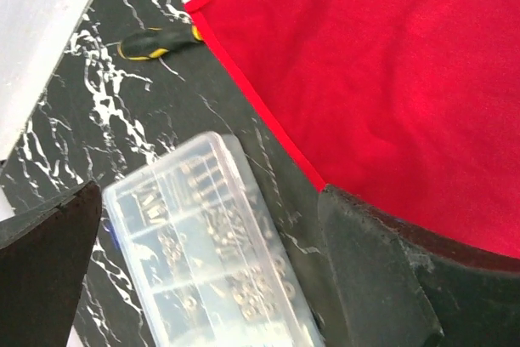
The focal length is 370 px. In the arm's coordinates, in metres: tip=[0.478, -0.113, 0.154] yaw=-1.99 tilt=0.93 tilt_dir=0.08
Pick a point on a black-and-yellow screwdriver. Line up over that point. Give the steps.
Black-and-yellow screwdriver: at (147, 44)
Where the gripper would land: (313, 156)
Error right in the image ≈ -0.142 m
Error up in the image ≈ 0.089 m
Image right, in the arm's axes = (cos(yaw), sin(yaw)) = (cos(-1.99), sin(-1.99)) = (-0.407, -0.913)
Image up, in the arm's axes = (-sin(yaw), cos(yaw)) = (0.913, -0.407)
Move = error right * image right + error up * image up = -0.142 * (-0.407, -0.913) + 0.089 * (0.913, -0.407) = (0.139, 0.093) m
New position = tip + move = (0.478, -0.113) + (0.139, 0.093) = (0.617, -0.020) m
Distance to move = sqrt(0.139^2 + 0.093^2) = 0.167 m
Lined up before the move (within 0.02 m)? 0.167 >= 0.02, so no
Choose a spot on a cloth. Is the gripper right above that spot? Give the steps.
Cloth: at (394, 45)
Where the gripper would land: (313, 156)
Error right in the image ≈ 0.051 m
Error up in the image ≈ 0.074 m
Image right, in the arm's axes = (cos(yaw), sin(yaw)) = (cos(-1.99), sin(-1.99)) = (-0.407, -0.913)
Image up, in the arm's axes = (-sin(yaw), cos(yaw)) = (0.913, -0.407)
Move = error right * image right + error up * image up = 0.051 * (-0.407, -0.913) + 0.074 * (0.913, -0.407) = (0.047, -0.077) m
New position = tip + move = (0.478, -0.113) + (0.047, -0.077) = (0.525, -0.190) m
Distance to move = sqrt(0.047^2 + (-0.077)^2) = 0.090 m
Lined up (within 0.02 m)? 0.090 >= 0.02, so no
